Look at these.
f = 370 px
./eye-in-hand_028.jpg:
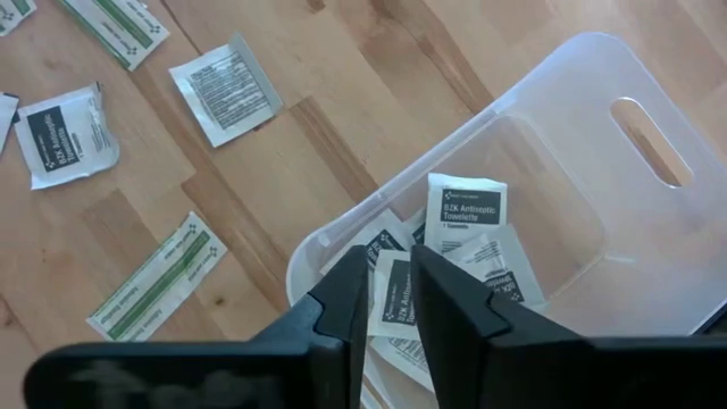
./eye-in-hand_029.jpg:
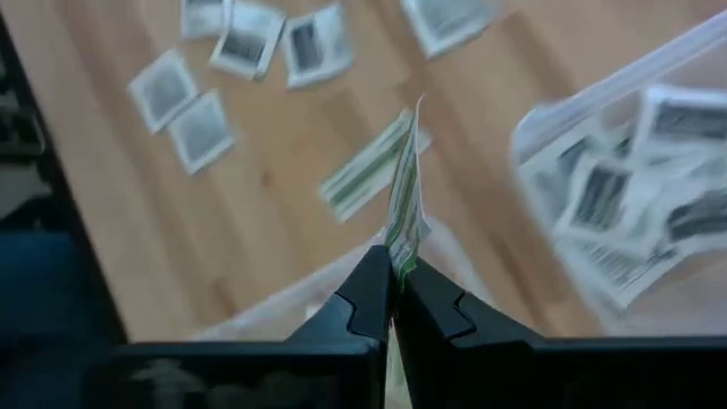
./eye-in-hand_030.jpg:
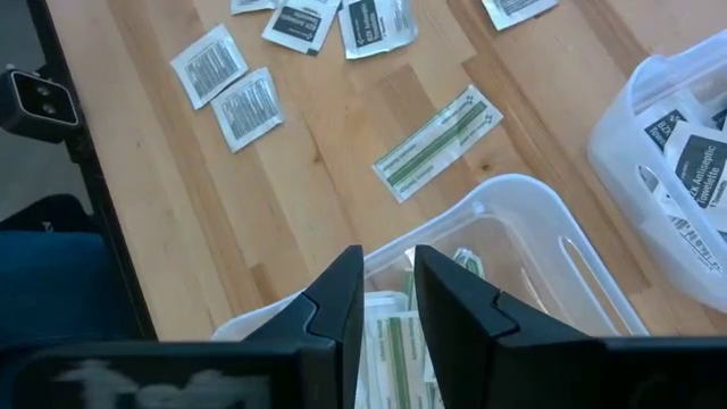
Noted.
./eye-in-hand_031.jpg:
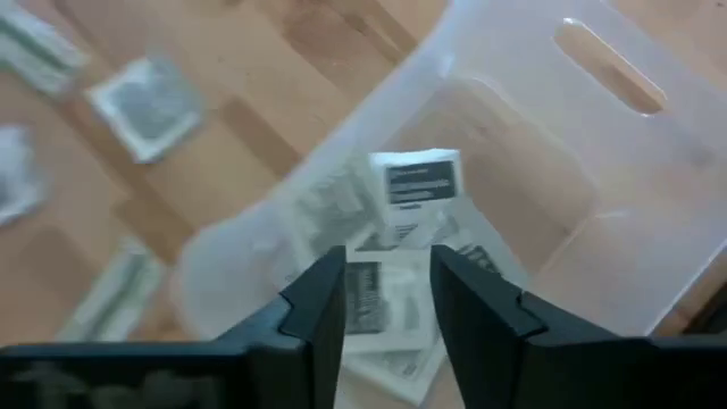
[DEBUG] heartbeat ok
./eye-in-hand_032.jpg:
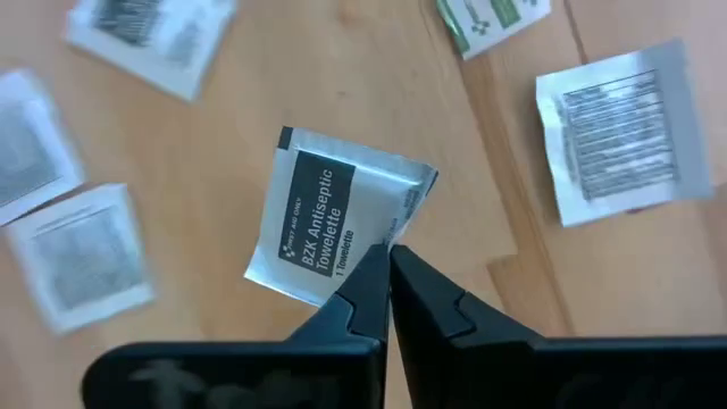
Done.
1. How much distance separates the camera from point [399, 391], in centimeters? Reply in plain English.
About 15.3 cm from the camera.
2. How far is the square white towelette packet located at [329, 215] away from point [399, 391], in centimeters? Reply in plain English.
They're about 8.7 cm apart.
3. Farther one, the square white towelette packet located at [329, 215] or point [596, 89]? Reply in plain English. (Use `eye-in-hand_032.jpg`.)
Point [596, 89], by depth.
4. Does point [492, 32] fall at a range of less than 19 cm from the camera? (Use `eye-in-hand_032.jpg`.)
Yes
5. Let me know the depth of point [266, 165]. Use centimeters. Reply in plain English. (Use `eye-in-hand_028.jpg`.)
It's roughly 23.4 cm from the lens.
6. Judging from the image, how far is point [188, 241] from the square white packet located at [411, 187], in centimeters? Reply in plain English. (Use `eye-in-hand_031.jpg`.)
Close to 13.1 cm.
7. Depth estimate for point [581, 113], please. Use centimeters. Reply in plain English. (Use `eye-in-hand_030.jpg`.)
Approximately 23.7 cm.
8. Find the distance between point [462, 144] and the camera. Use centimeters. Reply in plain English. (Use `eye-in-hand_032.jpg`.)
The camera is 14.1 cm from point [462, 144].
